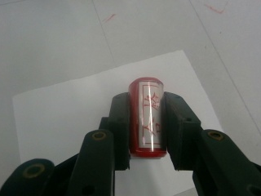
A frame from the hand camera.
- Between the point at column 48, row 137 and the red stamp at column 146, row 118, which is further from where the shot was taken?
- the point at column 48, row 137
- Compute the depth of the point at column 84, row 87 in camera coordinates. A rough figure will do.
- 14 centimetres
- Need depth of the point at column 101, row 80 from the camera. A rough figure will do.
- 14 centimetres
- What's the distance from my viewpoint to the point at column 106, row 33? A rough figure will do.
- 16 centimetres
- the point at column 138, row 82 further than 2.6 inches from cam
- yep
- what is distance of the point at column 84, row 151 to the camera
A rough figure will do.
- 6 centimetres
